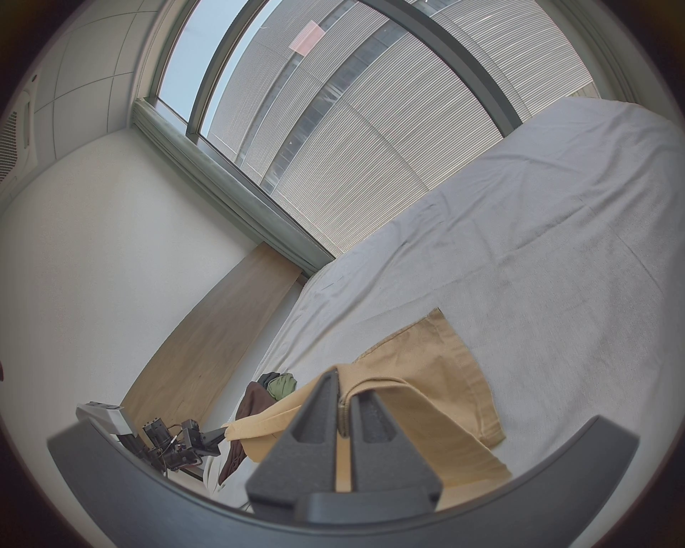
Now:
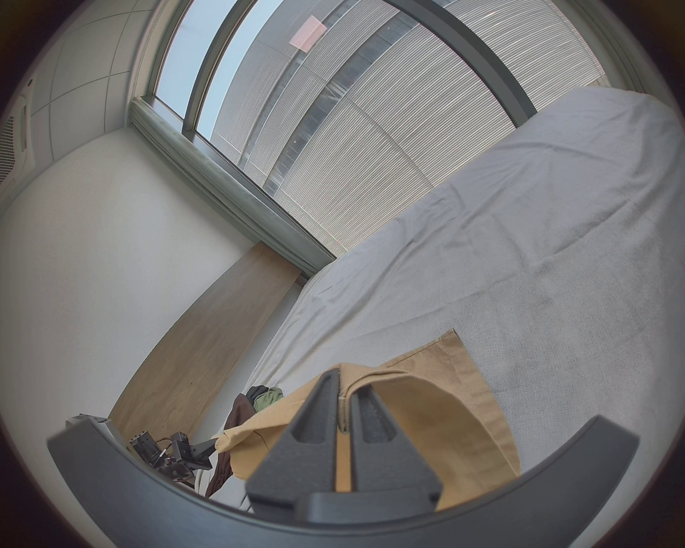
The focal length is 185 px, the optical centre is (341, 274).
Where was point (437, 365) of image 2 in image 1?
[426, 334]
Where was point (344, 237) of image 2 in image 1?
[343, 237]
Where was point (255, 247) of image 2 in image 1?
[258, 248]
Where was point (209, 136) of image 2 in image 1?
[208, 137]
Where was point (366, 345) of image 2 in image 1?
[369, 327]
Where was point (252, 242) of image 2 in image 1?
[254, 242]
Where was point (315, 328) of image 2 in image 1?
[320, 319]
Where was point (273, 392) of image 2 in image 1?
[285, 376]
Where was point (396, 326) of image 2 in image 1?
[394, 310]
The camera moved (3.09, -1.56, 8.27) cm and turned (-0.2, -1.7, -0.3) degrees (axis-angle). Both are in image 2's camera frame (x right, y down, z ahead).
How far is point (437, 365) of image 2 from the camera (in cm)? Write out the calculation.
In image 1: (426, 334)
Lens distortion: too large to triangulate
Depth ≈ 20.9 cm
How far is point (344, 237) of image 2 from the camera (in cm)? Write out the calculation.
In image 1: (343, 237)
Lens distortion: small
With the camera's turn undone = (343, 237) rotated by (0.2, 1.7, 0.3) degrees = (349, 236)
Disparity in x = 349 - 344 = 5 px, too small to triangulate
Depth ≈ 118.7 cm
